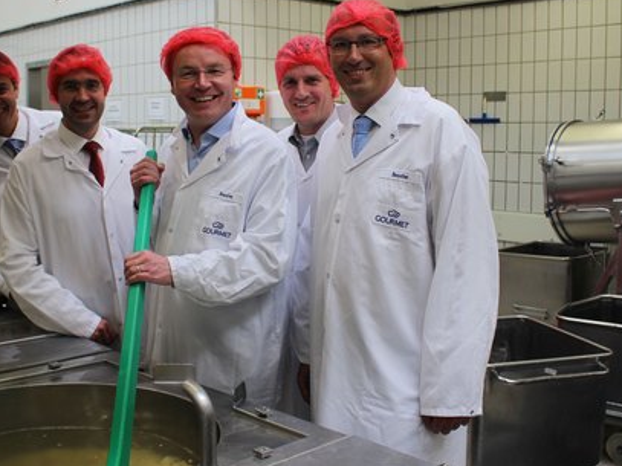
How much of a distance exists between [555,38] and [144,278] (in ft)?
13.9

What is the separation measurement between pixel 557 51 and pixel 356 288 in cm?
384

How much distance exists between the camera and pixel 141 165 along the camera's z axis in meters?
1.75

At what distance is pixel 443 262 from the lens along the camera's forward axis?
5.50 ft

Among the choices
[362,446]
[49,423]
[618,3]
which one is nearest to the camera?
[362,446]

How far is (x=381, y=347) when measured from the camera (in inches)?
69.1

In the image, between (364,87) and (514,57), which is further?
(514,57)

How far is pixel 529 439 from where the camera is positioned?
105 inches

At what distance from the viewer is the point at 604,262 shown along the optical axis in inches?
159

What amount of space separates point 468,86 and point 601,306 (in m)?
2.48

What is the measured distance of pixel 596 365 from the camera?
276 cm

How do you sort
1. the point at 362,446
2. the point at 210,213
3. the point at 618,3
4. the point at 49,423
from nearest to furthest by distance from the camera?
the point at 362,446 < the point at 49,423 < the point at 210,213 < the point at 618,3

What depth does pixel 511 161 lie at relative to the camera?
531 cm

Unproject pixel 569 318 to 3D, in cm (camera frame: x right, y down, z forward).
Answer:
(108, 36, 322)

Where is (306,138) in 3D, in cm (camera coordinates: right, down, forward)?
(-2, -36, 287)

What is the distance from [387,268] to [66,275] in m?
0.93

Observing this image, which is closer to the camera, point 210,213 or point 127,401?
point 127,401

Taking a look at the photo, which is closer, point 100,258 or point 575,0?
point 100,258

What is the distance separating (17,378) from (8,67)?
1.40 metres

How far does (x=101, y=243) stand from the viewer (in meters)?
2.12

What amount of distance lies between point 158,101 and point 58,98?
2.77m

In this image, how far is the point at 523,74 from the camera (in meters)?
5.20

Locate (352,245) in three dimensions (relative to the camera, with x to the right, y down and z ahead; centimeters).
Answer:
(10, 3, 178)
